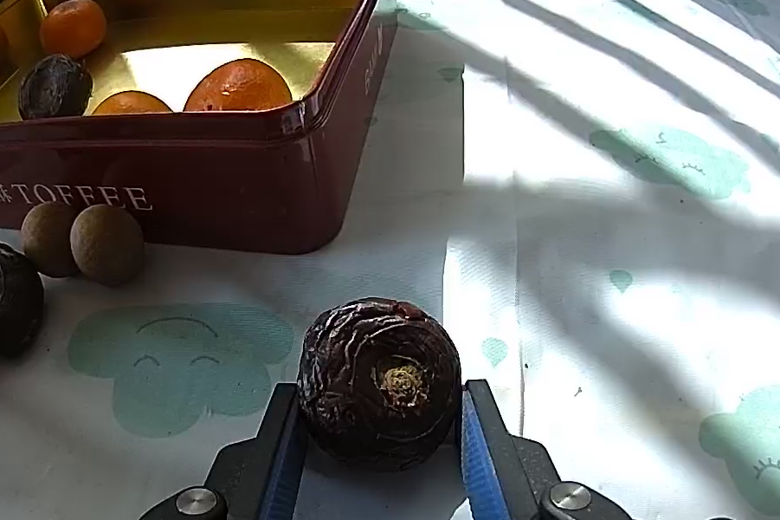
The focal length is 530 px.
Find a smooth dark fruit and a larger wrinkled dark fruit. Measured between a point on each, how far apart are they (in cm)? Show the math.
Smooth dark fruit: at (48, 224), depth ≈ 14.7 cm
Larger wrinkled dark fruit: at (380, 368), depth ≈ 10.8 cm
Offset across the image ≈ 11.2 cm
Depth offset = 14.7 - 10.8 = 3.9 cm
Total distance = sqrt(offset across the image^2 + depth offset^2) = sqrt(11.2^2 + 3.9^2) = 11.9 cm
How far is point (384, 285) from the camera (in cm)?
15.2
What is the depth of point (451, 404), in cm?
11.1
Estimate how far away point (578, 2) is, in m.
0.282
